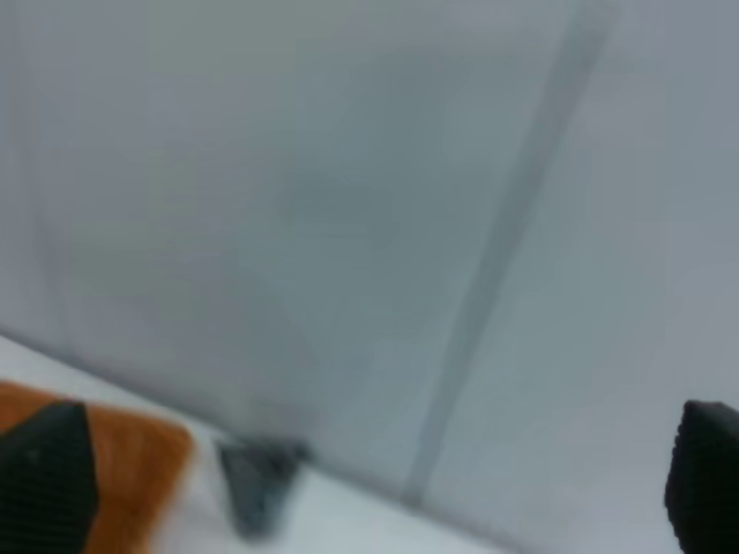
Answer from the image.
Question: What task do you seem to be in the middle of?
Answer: Possibly handling an orange cloth

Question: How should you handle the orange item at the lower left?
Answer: Pinch it gently by an edge

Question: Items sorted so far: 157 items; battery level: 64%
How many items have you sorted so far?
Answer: You have sorted 157 items so far.

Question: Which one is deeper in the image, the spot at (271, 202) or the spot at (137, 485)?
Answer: the spot at (137, 485)

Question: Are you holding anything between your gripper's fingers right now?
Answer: No, the fingers are apart and nothing appears to be held between them.

